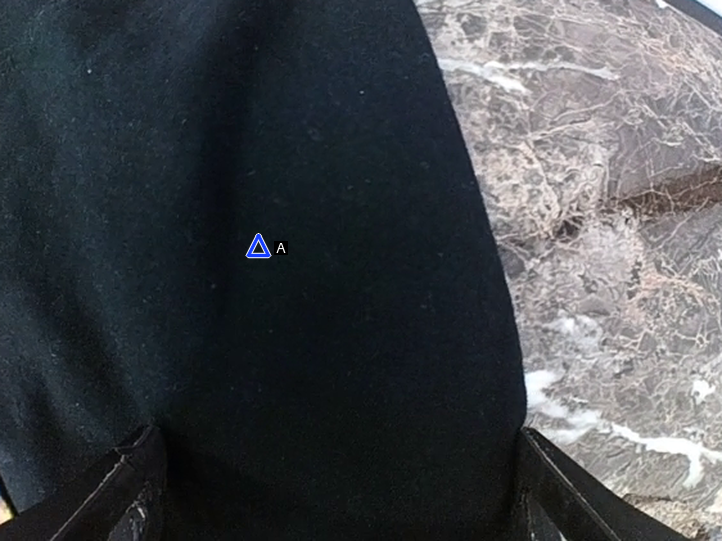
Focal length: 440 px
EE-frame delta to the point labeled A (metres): 0.018 left; 0.041 up; 0.027 forward
